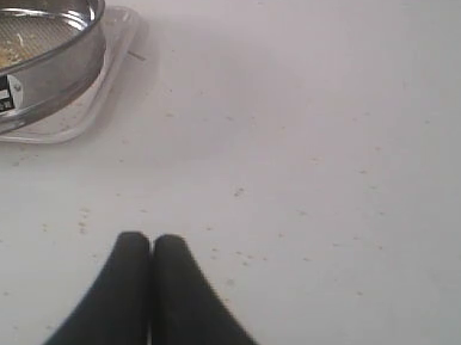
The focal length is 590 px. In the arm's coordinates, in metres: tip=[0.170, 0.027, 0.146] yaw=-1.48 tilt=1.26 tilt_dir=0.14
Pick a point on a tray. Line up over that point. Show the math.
Tray: at (111, 56)
Where the gripper would land: below the picture
Gap right in the picture ~ -0.051 m
Gap up in the picture ~ 0.331 m
Picture right, in the arm's axes = (cos(yaw), sin(yaw)) = (cos(-1.48), sin(-1.48)) = (0.091, -0.996)
Picture up, in the arm's axes = (-sin(yaw), cos(yaw)) = (0.996, 0.091)
Move = gap right * picture right + gap up * picture up = -0.051 * (0.091, -0.996) + 0.331 * (0.996, 0.091) = (0.325, 0.081) m
Target = tip + move = (0.170, 0.027) + (0.325, 0.081) = (0.495, 0.108) m
Length of the move = sqrt(0.325**2 + 0.081**2) = 0.335 m
Lined up to begin with (within 0.02 m)? 0.335 >= 0.02, so no
